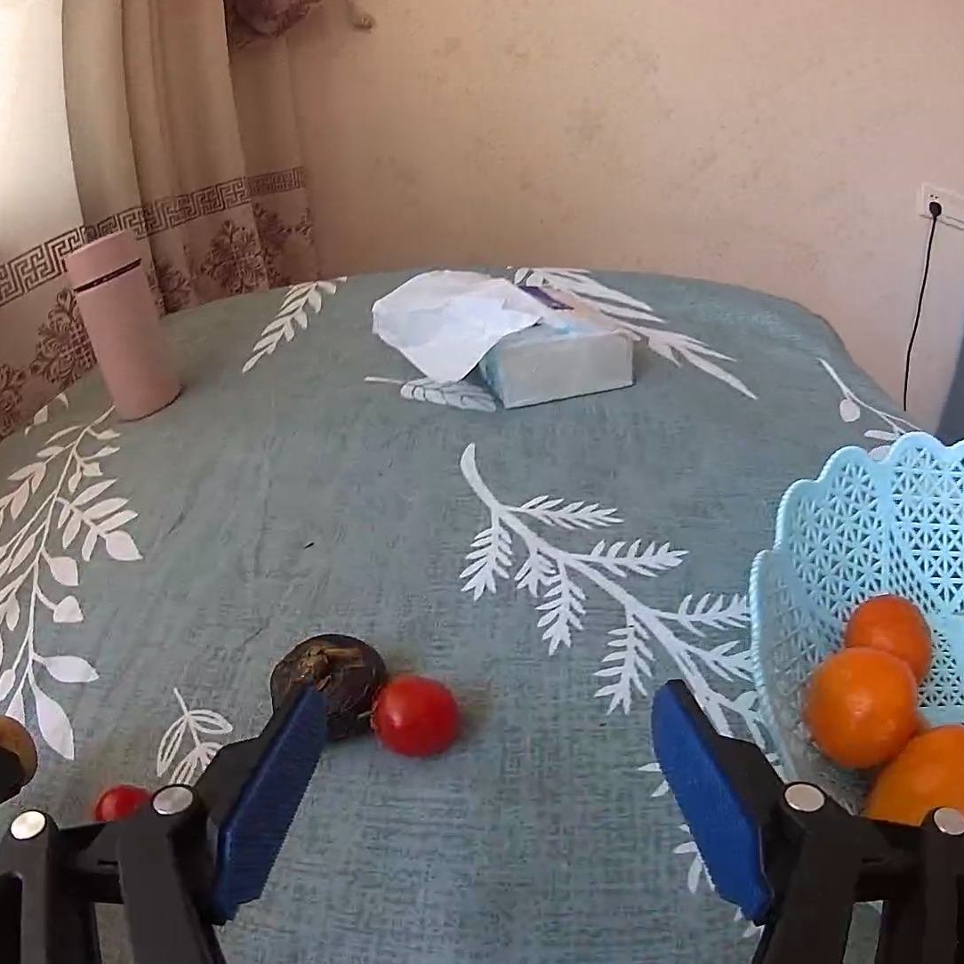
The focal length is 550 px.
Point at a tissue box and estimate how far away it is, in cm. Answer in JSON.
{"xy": [576, 353], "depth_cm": 31.9}
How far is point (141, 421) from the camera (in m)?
0.378
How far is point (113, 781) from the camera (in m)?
0.163
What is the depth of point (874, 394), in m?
0.335
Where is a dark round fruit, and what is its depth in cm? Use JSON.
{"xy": [339, 666], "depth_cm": 17.6}
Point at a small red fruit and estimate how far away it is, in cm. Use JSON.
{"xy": [413, 714], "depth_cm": 16.2}
